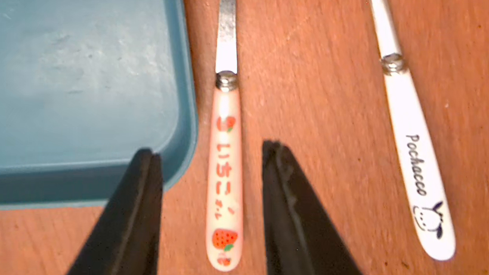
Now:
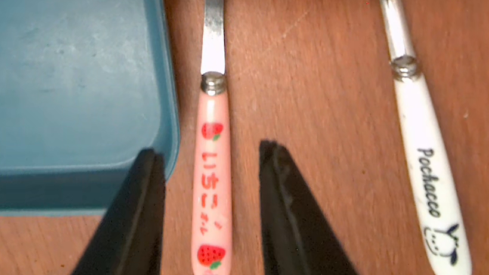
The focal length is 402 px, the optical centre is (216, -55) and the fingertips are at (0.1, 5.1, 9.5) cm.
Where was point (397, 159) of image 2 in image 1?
[389, 146]
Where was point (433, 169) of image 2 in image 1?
[419, 152]
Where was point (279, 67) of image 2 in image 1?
[284, 66]
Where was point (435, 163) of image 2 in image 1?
[420, 147]
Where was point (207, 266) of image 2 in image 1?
[221, 249]
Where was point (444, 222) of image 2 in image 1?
[430, 199]
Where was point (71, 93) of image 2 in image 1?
[98, 93]
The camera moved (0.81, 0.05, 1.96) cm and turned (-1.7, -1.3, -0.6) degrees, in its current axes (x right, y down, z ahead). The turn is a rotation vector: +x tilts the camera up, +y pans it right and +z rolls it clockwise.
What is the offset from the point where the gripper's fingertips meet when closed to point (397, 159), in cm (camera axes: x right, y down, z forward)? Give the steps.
In image 1: (389, 146)
Lens distortion: small
With the camera's turn undone = (389, 146) rotated by (1.7, 1.3, 0.6) degrees = (395, 135)
Disparity in y = 135 - 159 = -24 px
Pixels from centre = 135 - (-55) = 190 px
Depth = (focal length × move down - pixels from centre × move ahead) / disparity = (402 × 0.05 - 190 × 1.96) / (-24) = (20.1 - 372.4) / (-24) = -352.3 / (-24) = 14.7 cm
Right of the camera ≈ 6.7 cm
Down from the camera ≈ 7.3 cm
From the fingertips = (right, down, depth) - fingertips = (6.7, 7.3, 14.7) - (0.1, 5.1, 9.5) = (6.6, 2.2, 5.2) cm
Between the fingers? no
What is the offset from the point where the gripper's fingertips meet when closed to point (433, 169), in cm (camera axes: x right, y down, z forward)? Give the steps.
In image 1: (419, 152)
Lens distortion: small
With the camera's turn undone = (419, 152) rotated by (1.7, 1.3, 0.6) degrees = (425, 142)
Disparity in y = 142 - 169 = -27 px
Pixels from centre = 142 - (-55) = 197 px
Depth = (focal length × move down - pixels from centre × move ahead) / disparity = (402 × 0.05 - 197 × 1.96) / (-27) = (20.1 - 386.12) / (-27) = -366.02 / (-27) = 13.6 cm
Right of the camera ≈ 7.4 cm
Down from the camera ≈ 7.1 cm
From the fingertips = (right, down, depth) - fingertips = (7.4, 7.1, 13.6) - (0.1, 5.1, 9.5) = (7.3, 2.0, 4.1) cm
Between the fingers? no
